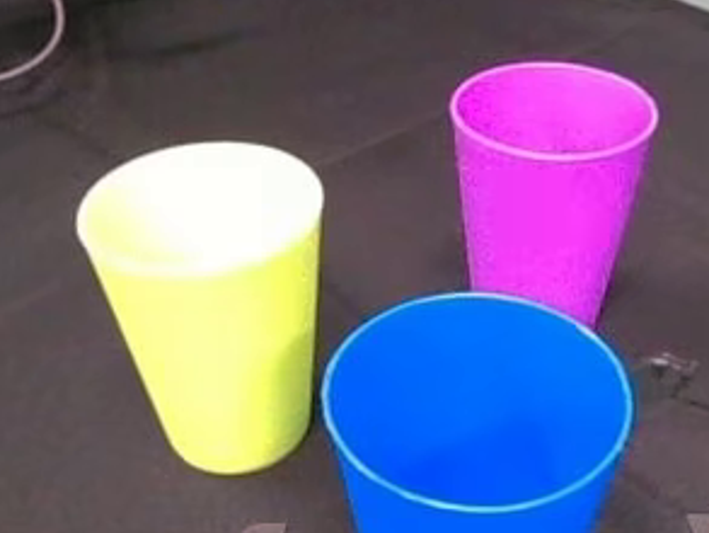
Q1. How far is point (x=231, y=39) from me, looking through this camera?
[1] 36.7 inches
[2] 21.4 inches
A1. 2

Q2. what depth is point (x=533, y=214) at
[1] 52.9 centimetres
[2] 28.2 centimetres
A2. 2

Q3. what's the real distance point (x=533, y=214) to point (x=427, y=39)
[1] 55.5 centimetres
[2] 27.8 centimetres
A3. 2

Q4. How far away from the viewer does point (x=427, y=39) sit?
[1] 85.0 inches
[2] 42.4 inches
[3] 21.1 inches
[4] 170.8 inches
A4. 3

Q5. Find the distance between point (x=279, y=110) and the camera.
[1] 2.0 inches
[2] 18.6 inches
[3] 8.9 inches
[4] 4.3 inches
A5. 2

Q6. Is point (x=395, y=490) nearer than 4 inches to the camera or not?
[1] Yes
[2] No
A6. 2

